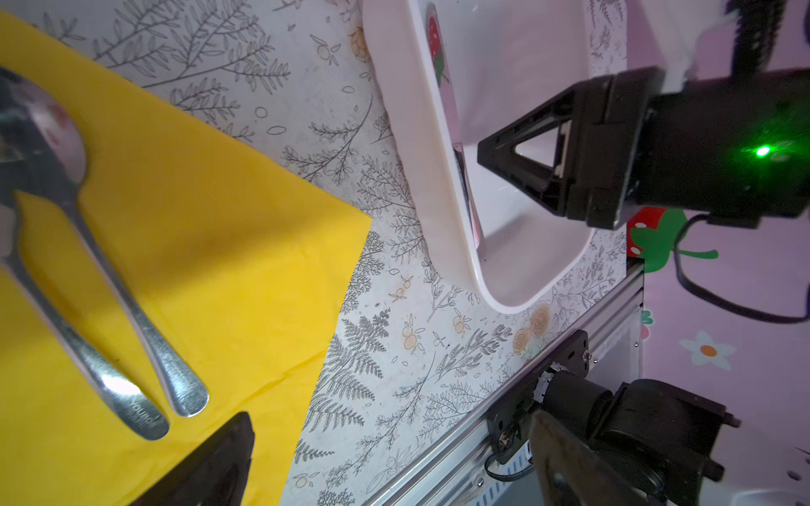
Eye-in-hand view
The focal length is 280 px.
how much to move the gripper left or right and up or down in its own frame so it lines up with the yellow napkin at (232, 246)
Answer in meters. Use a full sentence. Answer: To center the yellow napkin at (232, 246) on the tool axis, the gripper moves 0.090 m to the left and 0.024 m up.
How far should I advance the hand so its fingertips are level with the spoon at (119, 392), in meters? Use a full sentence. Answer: Along the gripper's pointing direction, the spoon at (119, 392) lies ahead of the fingertips by 0.040 m.
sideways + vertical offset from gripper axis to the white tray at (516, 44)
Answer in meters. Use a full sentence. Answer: To center the white tray at (516, 44) on the tool axis, the gripper moves 0.114 m to the right and 0.139 m up.
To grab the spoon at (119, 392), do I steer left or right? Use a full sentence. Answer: To line up with the spoon at (119, 392), the gripper must shift left.
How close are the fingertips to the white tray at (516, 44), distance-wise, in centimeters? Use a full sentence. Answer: Measured at the fingertips, my distance to the white tray at (516, 44) is 30.4 cm.
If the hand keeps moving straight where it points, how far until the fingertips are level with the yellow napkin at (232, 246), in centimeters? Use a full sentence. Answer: Measured along the approach axis, the fingertips are short of the yellow napkin at (232, 246) by 8.9 cm.
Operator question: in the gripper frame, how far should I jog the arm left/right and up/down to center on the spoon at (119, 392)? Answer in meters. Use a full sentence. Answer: The in-plane displacement from the gripper axis to the spoon at (119, 392) amounts to 0.136 m to the left and 0.029 m down.
